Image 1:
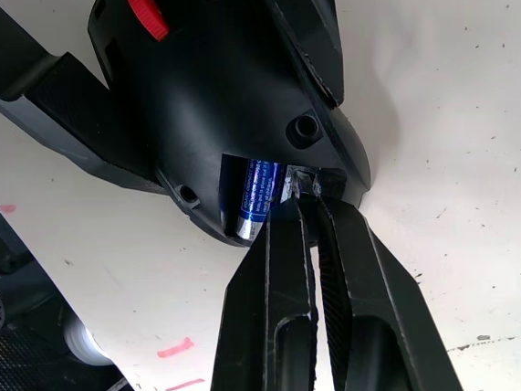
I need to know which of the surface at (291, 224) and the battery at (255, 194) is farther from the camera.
battery at (255, 194)
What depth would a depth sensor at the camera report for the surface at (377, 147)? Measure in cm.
12.0
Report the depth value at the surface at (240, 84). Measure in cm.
9.1
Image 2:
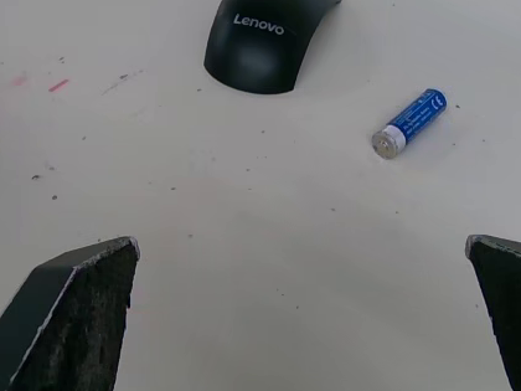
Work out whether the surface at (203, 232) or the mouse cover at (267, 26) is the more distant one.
mouse cover at (267, 26)
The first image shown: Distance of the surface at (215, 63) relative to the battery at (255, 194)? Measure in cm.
3.8
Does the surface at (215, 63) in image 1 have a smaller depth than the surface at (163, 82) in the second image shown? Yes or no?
Yes.
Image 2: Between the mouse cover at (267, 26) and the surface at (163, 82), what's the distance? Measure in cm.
6.0
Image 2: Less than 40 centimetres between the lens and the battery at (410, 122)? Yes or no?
Yes.
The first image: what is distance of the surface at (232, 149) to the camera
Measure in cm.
9.4
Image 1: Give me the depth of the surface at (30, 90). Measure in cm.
8.2
